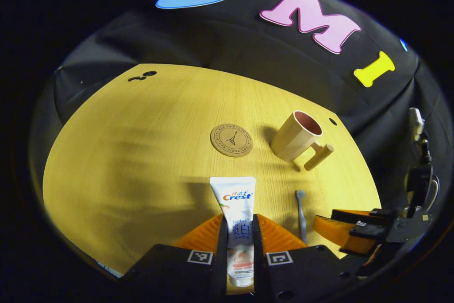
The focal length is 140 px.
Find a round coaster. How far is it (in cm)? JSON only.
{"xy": [231, 141], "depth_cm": 27.4}
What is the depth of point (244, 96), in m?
0.404
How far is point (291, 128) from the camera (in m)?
0.250
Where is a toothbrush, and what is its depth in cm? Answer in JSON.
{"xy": [300, 193], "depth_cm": 25.5}
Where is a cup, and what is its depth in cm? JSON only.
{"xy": [300, 132], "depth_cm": 23.5}
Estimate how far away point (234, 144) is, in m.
0.272
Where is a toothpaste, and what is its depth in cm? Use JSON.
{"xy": [233, 188], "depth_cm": 11.0}
